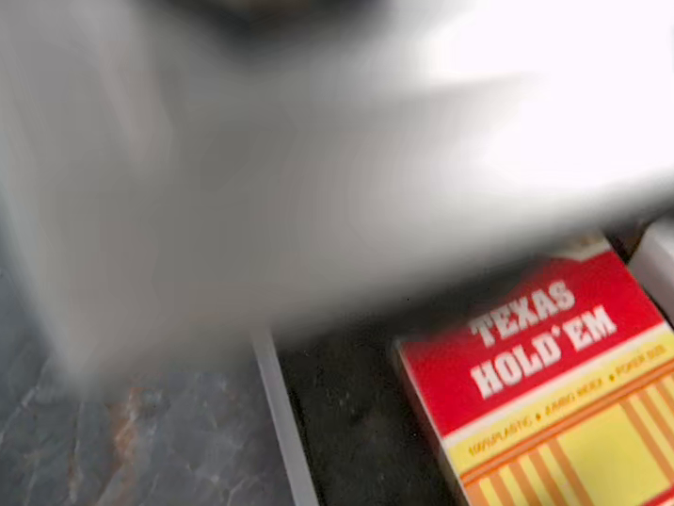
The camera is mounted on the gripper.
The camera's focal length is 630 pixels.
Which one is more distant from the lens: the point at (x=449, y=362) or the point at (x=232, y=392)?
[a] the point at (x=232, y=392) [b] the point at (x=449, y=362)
a

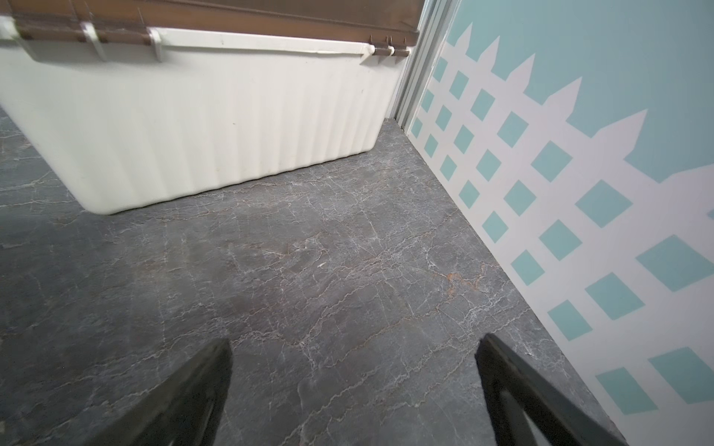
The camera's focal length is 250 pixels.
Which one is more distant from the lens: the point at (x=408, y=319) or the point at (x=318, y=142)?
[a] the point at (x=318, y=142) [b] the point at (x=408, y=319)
a

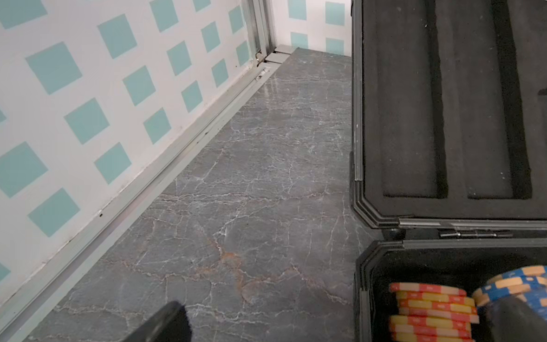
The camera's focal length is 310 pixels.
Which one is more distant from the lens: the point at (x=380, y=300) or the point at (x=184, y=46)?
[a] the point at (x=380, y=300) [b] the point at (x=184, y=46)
b

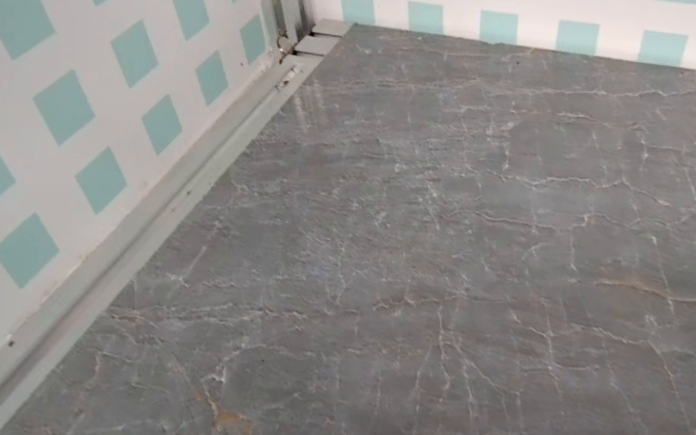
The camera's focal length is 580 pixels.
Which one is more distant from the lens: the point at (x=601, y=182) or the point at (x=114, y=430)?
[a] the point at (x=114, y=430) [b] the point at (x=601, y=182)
b

